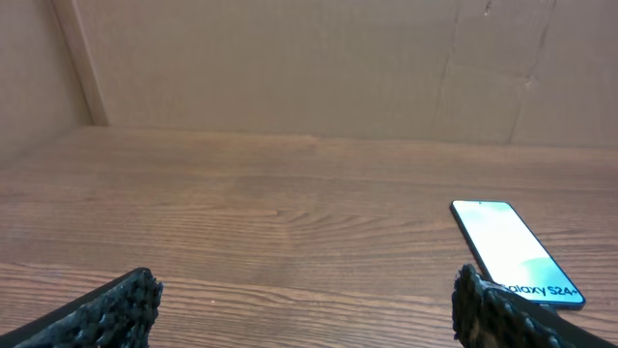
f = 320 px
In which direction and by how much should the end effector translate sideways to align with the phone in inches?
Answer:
Estimate: 8.4 in right.
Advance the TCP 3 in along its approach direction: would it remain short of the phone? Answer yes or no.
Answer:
yes
